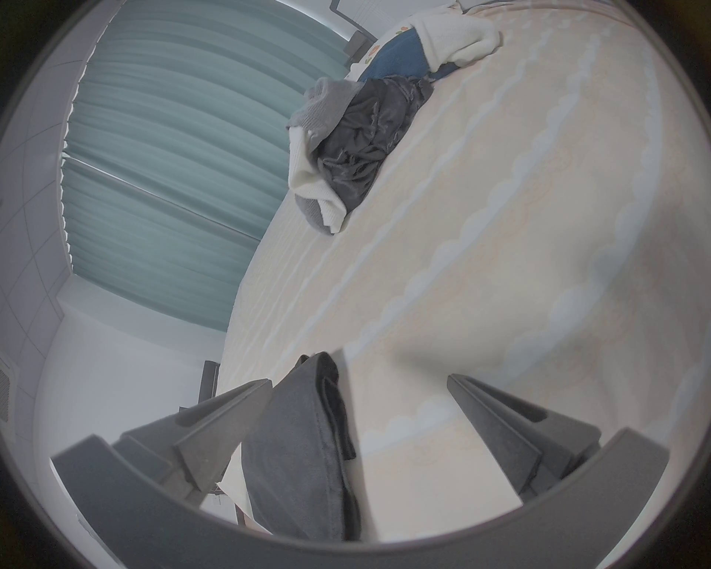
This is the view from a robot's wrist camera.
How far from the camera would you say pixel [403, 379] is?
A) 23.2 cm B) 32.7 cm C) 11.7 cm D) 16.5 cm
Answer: C) 11.7 cm
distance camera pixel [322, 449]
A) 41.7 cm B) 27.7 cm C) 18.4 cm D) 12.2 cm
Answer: D) 12.2 cm
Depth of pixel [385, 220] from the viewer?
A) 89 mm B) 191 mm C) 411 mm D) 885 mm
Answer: B) 191 mm
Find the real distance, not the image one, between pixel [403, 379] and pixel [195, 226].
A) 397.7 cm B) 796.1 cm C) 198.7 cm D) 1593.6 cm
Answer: C) 198.7 cm
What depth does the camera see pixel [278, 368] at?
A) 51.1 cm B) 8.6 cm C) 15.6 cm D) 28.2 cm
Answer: D) 28.2 cm
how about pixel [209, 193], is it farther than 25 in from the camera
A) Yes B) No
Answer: A) Yes
